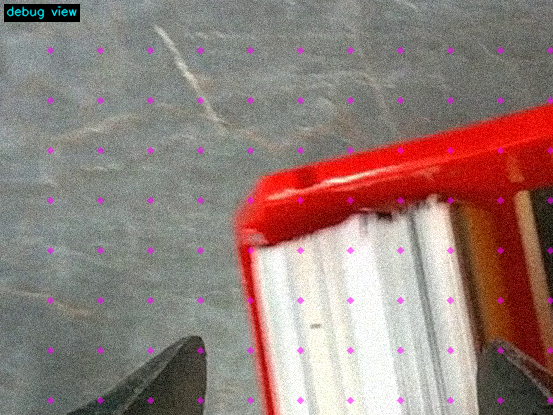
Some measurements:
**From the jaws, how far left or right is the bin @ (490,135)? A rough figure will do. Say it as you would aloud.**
Right by five centimetres

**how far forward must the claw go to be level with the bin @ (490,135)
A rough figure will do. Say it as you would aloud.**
Eight centimetres

